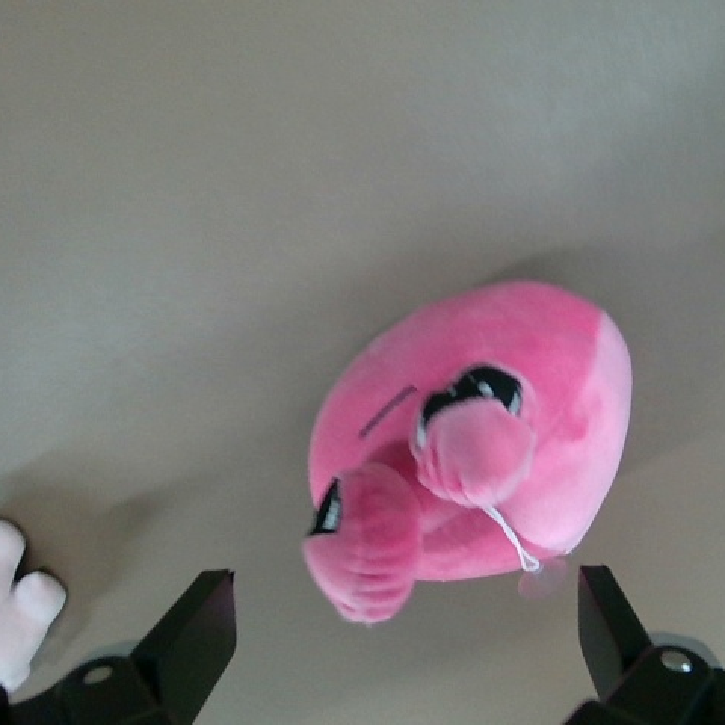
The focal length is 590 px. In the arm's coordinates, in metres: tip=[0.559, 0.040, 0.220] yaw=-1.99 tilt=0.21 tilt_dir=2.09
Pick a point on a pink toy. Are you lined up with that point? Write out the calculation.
Pink toy: pixel (467, 438)
Where the gripper would land: (430, 497)
Offset right in the image ≈ 0.014 m
Offset up in the image ≈ 0.025 m
Image right, in the arm's axes = (cos(yaw), sin(yaw)) = (cos(-1.99), sin(-1.99)) = (-0.407, -0.913)
Image up, in the arm's axes = (-sin(yaw), cos(yaw)) = (0.913, -0.407)
Move = offset right × image right + offset up × image up = 0.014 × (-0.407, -0.913) + 0.025 × (0.913, -0.407) = (0.017, -0.023) m
New position = tip + move = (0.559, 0.040) + (0.017, -0.023) = (0.576, 0.017) m
Length of the move = √(0.017² + (-0.023)²) = 0.029 m
Lined up (within 0.02 m)? 0.029 ≥ 0.02, so no
